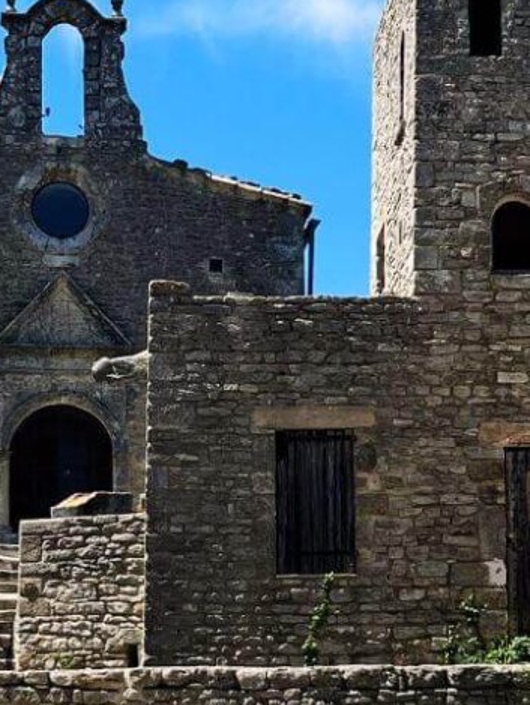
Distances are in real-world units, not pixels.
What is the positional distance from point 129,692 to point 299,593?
134 inches

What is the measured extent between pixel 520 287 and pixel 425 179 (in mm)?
1385

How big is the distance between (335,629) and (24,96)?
17.9 m

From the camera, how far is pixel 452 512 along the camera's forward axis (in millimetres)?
14022

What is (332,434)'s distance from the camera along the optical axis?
555 inches

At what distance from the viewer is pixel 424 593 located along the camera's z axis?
1385cm

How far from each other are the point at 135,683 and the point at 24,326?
17550mm

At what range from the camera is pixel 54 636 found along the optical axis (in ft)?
52.1

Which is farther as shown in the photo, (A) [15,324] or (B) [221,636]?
(A) [15,324]

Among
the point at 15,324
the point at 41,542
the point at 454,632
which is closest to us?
the point at 454,632

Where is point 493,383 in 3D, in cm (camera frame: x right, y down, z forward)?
(217, 30, 1426)

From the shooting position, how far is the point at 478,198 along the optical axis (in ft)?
47.9

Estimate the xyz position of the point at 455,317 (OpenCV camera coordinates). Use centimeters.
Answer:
(182, -33, 1436)

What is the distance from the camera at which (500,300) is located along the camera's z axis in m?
14.4

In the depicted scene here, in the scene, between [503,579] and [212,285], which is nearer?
[503,579]

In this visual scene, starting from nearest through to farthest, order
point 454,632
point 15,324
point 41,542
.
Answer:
point 454,632 → point 41,542 → point 15,324

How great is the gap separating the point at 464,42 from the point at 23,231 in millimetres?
15035

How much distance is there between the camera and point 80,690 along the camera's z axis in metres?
10.7

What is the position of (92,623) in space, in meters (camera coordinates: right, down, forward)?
(-1.86, 2.91, 15.79)

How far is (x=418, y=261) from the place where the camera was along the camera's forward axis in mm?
14465

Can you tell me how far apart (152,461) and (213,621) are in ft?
5.31

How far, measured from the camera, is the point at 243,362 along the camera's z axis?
1424cm

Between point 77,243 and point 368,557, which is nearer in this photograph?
point 368,557
